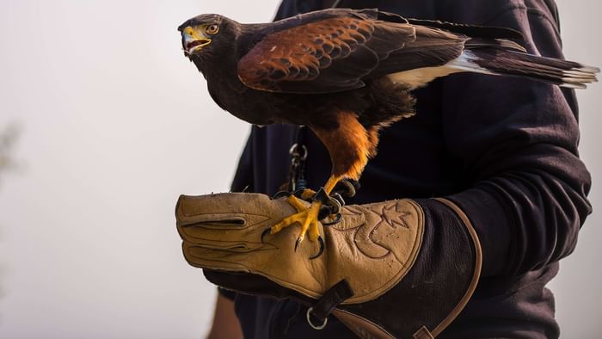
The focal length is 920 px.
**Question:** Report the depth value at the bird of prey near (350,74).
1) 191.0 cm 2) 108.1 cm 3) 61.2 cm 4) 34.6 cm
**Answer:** 2) 108.1 cm

